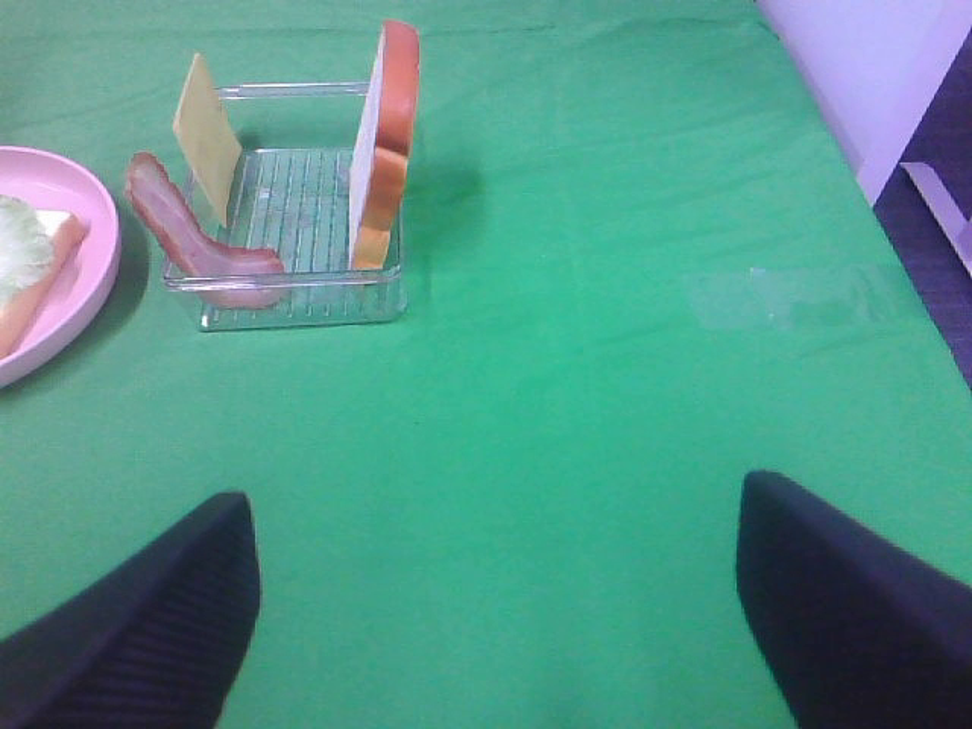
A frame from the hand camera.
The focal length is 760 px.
Input: is the bread slice near 383,145 more right than the gripper fingers
Output: no
Input: At what distance from the camera does the bread slice near 383,145 appear? Roughly is fine.
Output: about 40 cm
